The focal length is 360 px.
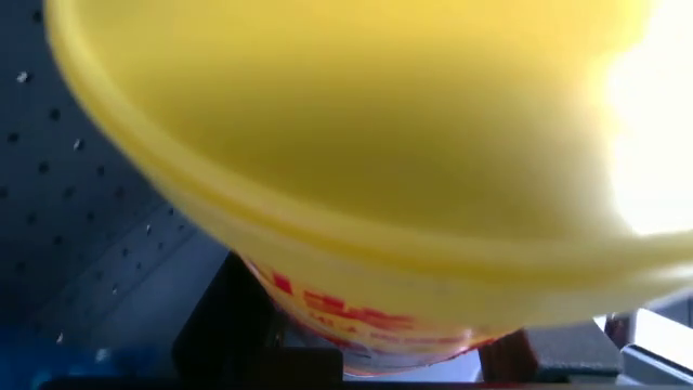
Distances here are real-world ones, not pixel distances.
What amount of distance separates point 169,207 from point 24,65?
0.149 metres

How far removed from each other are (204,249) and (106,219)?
9.0cm

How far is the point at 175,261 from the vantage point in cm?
33.3

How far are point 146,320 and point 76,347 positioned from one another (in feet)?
0.171

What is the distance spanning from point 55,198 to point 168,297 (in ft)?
0.394

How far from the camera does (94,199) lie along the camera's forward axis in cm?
25.9

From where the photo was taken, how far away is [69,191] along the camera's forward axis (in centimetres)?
24.3

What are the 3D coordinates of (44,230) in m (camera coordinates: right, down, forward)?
(-0.207, 0.021, 0.240)

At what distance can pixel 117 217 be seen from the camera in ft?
0.920

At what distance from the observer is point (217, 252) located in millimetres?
338

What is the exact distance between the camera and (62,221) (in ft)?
0.811

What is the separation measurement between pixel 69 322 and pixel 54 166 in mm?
133

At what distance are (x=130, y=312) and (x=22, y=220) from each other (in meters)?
0.115

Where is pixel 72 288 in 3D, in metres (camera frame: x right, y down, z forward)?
(-0.214, 0.069, 0.273)

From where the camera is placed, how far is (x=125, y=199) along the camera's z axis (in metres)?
0.280

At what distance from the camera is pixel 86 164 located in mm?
245

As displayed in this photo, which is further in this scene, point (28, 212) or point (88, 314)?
point (88, 314)

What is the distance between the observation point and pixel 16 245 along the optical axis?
229mm

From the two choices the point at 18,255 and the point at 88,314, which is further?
the point at 88,314

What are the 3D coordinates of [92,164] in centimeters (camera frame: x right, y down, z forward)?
(-18.0, -2.5, 24.8)
